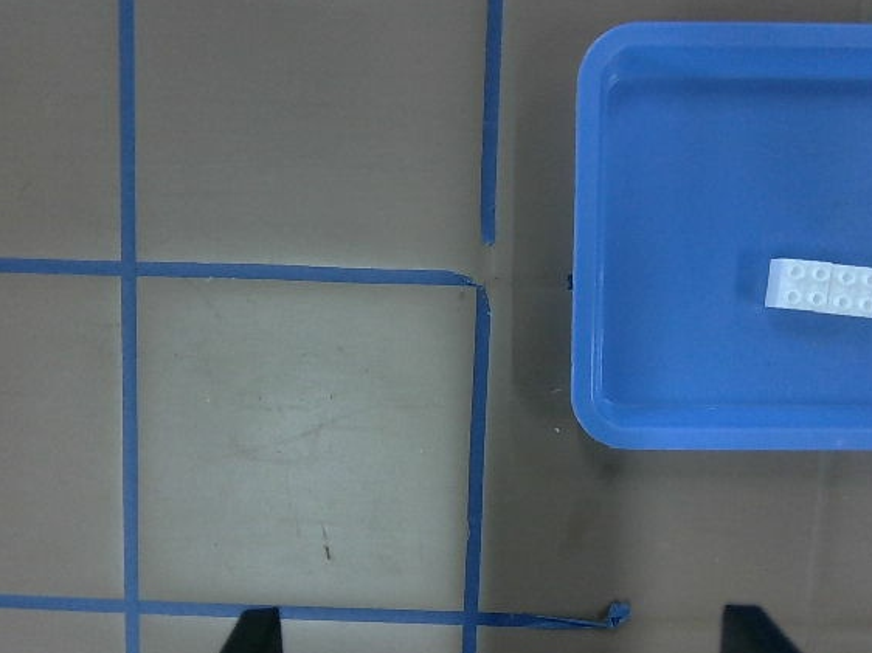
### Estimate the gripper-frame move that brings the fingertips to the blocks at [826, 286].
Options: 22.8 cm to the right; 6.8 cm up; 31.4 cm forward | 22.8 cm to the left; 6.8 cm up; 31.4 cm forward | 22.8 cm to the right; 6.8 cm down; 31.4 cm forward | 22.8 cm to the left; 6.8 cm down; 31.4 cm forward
22.8 cm to the right; 6.8 cm up; 31.4 cm forward

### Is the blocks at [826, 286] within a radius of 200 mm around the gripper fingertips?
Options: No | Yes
No

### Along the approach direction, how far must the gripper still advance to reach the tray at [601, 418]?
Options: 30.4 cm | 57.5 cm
30.4 cm

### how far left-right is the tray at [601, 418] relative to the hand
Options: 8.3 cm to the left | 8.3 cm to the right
8.3 cm to the right

